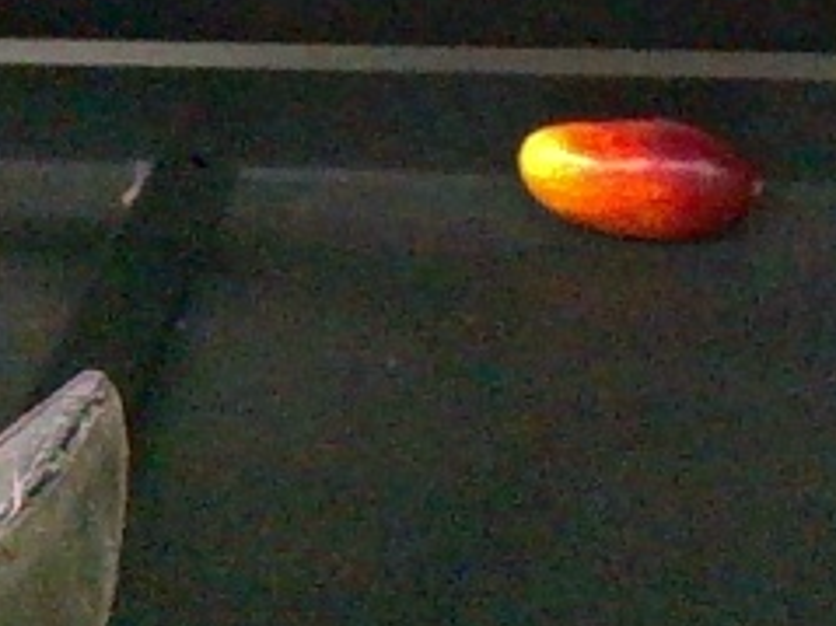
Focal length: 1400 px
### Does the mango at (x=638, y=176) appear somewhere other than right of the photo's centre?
no

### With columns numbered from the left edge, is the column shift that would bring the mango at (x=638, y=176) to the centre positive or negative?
negative

